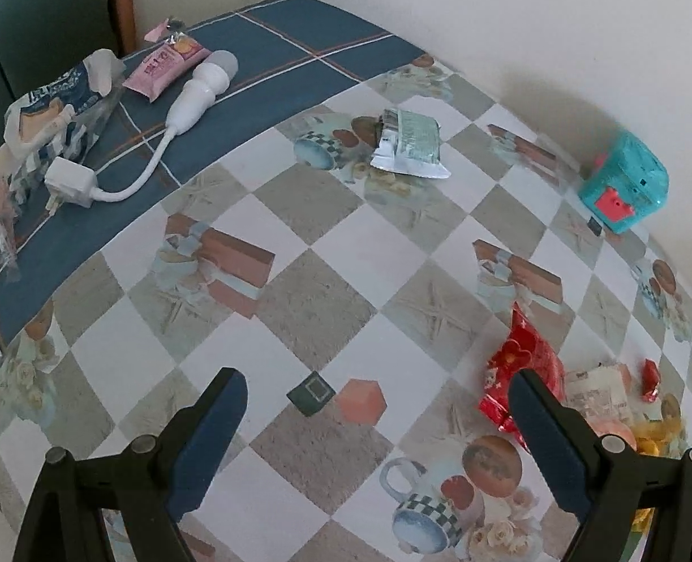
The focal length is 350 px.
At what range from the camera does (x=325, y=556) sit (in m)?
0.16

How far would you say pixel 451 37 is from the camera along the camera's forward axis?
36.1 cm

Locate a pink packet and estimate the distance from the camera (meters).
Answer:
(165,69), 0.277 meters

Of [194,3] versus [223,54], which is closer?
[223,54]

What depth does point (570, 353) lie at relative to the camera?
24.0 centimetres

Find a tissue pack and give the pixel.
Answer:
(60,109)

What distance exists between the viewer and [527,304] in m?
0.25

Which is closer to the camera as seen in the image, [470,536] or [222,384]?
[222,384]

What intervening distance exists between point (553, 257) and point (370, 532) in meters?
0.27

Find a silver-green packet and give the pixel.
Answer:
(411, 143)

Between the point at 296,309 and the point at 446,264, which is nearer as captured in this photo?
the point at 296,309

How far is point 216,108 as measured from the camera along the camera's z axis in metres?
0.29

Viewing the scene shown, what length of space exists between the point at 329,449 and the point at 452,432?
0.08 meters

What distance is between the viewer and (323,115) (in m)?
0.31

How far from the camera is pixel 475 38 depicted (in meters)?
0.34

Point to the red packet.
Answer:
(517, 364)

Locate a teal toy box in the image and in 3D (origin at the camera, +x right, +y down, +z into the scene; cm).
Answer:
(625, 181), at (27.8, -10.0, 25.5)

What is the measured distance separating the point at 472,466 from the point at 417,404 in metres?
0.06

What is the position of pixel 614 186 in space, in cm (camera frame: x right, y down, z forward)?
(27.5, -9.8, 27.0)

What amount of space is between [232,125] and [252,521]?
31.2cm

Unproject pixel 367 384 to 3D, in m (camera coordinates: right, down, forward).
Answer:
(0.013, 0.065, 0.212)

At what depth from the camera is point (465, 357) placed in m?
0.23
